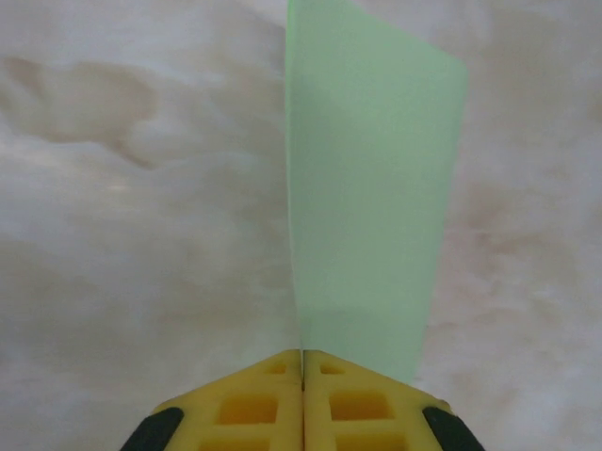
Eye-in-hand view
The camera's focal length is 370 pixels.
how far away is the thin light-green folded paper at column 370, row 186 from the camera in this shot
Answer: about 139 mm
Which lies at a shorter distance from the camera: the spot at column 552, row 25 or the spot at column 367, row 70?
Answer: the spot at column 367, row 70
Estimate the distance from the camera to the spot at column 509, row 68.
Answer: about 152 mm
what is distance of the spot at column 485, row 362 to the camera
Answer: about 165 mm
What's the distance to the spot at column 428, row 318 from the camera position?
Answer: about 152 mm
